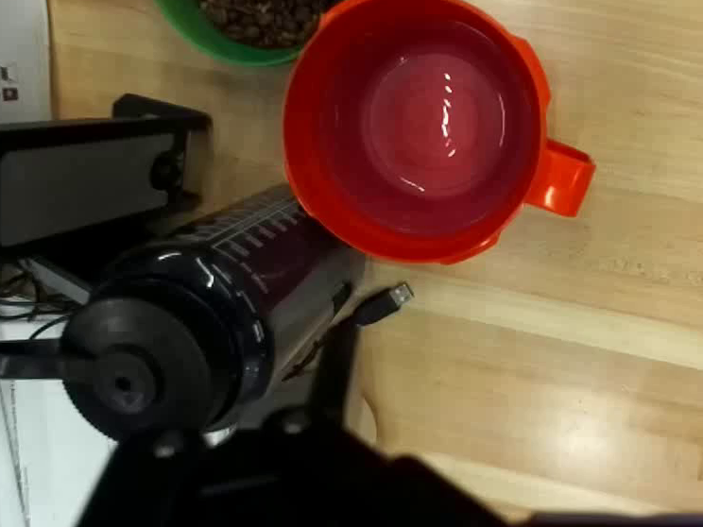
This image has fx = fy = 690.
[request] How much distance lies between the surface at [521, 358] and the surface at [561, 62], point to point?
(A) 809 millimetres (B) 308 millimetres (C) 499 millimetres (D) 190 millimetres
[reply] (D)
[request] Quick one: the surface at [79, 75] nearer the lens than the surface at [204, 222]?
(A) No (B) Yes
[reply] (A)
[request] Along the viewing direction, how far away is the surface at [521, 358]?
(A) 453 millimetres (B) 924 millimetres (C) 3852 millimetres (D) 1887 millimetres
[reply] (A)
